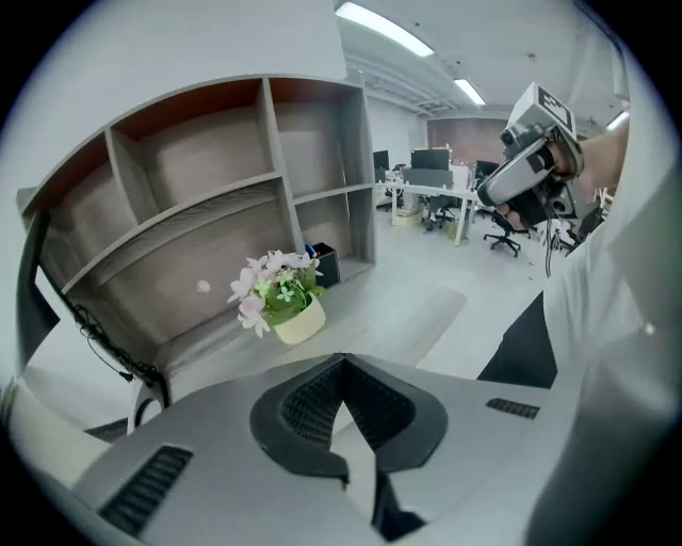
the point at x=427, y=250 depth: 2.013 m
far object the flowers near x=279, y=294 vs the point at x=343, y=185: The point at x=343, y=185
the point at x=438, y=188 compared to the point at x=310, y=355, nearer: The point at x=310, y=355
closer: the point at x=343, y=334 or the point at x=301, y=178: The point at x=343, y=334
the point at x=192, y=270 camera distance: 0.363 m
